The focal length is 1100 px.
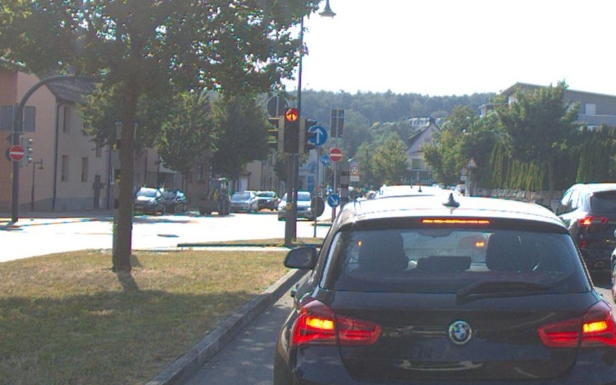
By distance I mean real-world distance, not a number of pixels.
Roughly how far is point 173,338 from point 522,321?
5877 mm

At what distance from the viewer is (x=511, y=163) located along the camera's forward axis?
73.6 meters

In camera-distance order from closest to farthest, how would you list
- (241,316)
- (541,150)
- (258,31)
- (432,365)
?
(432,365) → (241,316) → (258,31) → (541,150)

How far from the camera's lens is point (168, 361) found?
897cm

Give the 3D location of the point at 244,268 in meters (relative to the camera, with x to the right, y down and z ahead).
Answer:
(-1.13, 1.30, 20.04)

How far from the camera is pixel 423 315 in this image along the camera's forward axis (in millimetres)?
4796

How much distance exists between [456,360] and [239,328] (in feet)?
22.4

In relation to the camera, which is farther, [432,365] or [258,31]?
[258,31]

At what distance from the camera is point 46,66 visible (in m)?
16.1

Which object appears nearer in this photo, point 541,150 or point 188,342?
point 188,342

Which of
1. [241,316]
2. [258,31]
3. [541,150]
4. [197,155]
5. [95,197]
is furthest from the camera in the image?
[197,155]

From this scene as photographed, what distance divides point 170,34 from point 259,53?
4.91 feet

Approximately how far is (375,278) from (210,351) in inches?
188

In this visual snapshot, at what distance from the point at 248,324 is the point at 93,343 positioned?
2619 mm

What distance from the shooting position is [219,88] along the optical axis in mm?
17955

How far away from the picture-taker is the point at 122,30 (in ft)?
53.3

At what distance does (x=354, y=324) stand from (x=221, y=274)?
1315 cm

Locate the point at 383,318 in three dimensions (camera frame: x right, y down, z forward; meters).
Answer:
(0.33, 0.52, 4.75)

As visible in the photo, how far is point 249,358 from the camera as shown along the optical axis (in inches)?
392

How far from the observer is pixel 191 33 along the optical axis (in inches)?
654

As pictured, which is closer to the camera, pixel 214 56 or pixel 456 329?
pixel 456 329

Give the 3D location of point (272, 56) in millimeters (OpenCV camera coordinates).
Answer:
(-526, -1988, 16949)

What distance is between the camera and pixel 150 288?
15233 mm
